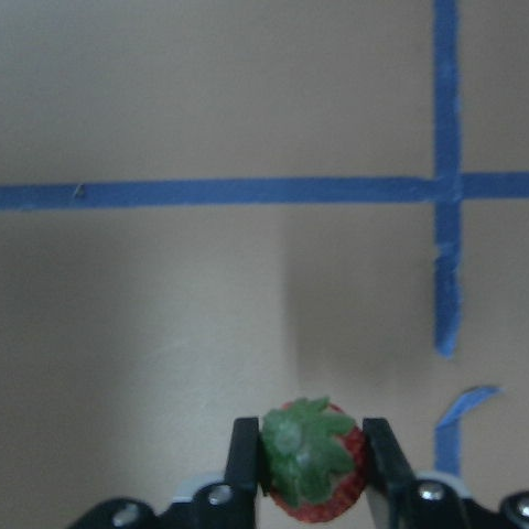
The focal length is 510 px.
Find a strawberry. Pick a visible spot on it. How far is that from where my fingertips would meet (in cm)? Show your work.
Where the fingertips would meet: pixel (310, 450), depth ≈ 16.0 cm
Strawberry: pixel (312, 441), depth ≈ 13.0 cm
Forward = object depth − fingertip depth = 13.0 − 16.0 = -3.0 cm
Right of the fingertips ≈ -0.2 cm
Down from the fingertips ≈ -1.3 cm
Total distance = √(forward² + right² + down²) = √((-3.0)² + (-0.2)² + (-1.3)²) = 3.3 cm
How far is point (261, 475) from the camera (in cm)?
13.7
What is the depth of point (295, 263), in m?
0.191
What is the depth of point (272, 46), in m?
0.188
